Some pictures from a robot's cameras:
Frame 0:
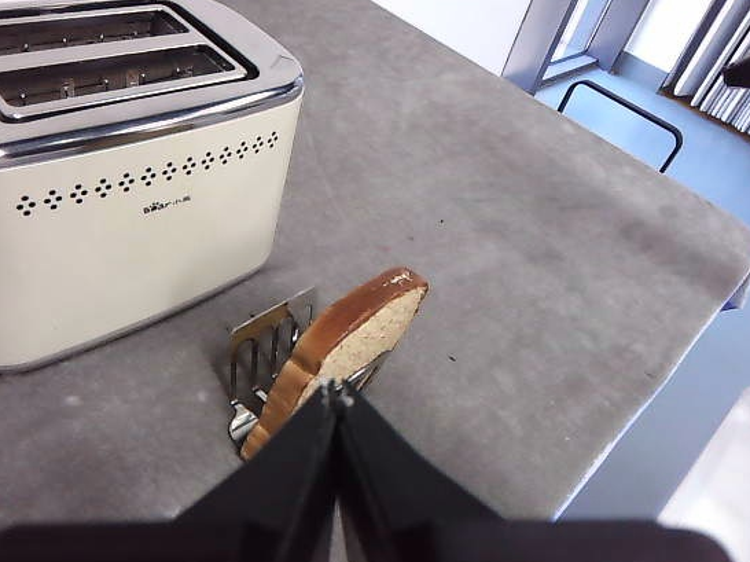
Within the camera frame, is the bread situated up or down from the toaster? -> Down.
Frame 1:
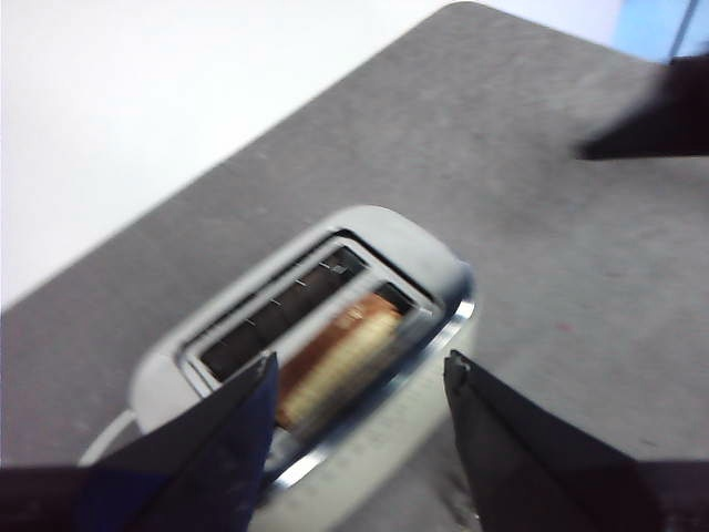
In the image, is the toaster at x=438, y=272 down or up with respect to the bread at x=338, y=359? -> Up.
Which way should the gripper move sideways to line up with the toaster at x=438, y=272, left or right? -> Right.
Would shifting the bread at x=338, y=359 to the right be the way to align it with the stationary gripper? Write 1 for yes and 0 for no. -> 1
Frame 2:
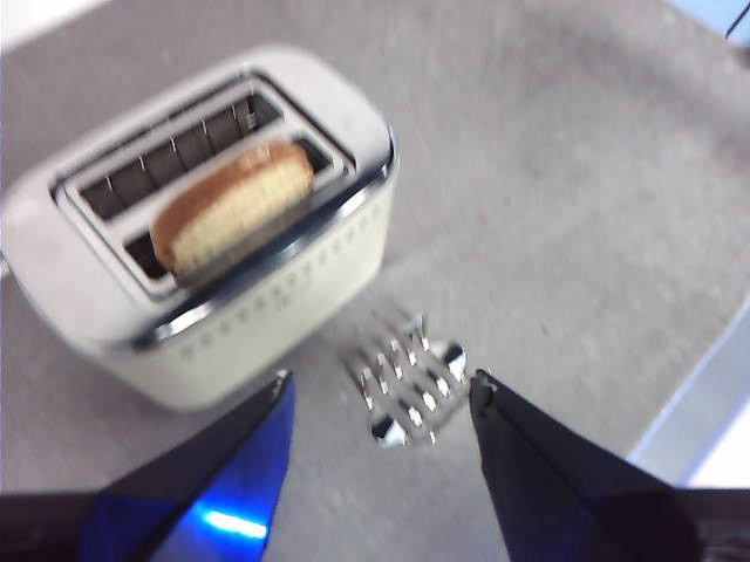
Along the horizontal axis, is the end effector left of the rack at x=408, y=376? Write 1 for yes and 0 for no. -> 1
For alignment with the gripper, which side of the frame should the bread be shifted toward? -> Right.
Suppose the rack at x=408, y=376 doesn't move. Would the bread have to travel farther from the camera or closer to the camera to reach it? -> Farther.
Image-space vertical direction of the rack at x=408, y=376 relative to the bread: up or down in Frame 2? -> Down.
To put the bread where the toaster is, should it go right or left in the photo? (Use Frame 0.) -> Left.
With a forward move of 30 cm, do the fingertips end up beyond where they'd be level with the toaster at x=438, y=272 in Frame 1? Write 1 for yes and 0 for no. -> 1
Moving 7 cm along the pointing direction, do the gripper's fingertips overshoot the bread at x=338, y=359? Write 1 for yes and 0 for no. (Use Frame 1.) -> 0
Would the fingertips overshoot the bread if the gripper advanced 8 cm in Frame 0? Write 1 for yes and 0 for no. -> 0
